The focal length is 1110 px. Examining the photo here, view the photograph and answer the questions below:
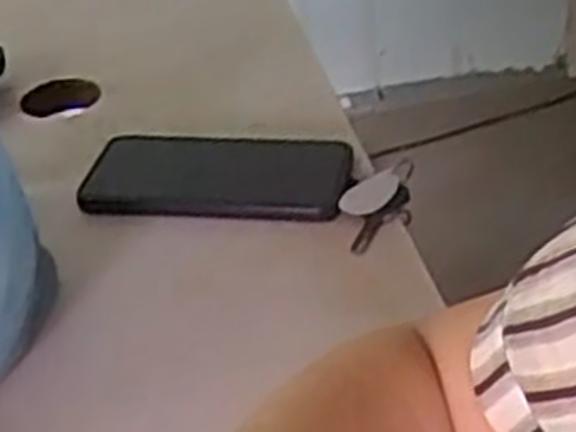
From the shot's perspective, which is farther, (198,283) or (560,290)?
(198,283)

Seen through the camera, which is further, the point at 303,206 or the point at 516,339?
the point at 303,206

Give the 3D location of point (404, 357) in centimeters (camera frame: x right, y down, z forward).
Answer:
(4.3, 5.2, 41.1)

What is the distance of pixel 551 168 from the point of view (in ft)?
6.278

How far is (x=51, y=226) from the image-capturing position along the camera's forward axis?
672mm

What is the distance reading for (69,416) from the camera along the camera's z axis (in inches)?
21.09

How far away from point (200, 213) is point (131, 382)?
0.137m

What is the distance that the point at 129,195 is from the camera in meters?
0.677

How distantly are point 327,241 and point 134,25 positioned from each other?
1.041 feet

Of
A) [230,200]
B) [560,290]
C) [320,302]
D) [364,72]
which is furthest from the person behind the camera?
[364,72]

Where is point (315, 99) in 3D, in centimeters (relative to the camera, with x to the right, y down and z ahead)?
(1.8, -7.7, 73.6)

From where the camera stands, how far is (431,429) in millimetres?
391

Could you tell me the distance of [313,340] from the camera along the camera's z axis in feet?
1.916

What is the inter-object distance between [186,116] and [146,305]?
17.7 cm

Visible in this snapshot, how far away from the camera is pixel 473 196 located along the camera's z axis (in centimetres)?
188.5

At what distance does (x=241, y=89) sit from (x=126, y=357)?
257mm

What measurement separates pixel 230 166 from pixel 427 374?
0.309m

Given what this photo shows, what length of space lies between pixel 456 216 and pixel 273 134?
119.3 centimetres

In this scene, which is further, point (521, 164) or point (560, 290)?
point (521, 164)

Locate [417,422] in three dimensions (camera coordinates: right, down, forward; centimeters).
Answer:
(4.5, 7.2, 38.7)

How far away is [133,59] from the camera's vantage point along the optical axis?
0.824m

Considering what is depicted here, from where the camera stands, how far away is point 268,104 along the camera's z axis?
0.742m

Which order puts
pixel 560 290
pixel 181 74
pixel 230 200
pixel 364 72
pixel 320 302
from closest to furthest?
pixel 560 290
pixel 320 302
pixel 230 200
pixel 181 74
pixel 364 72
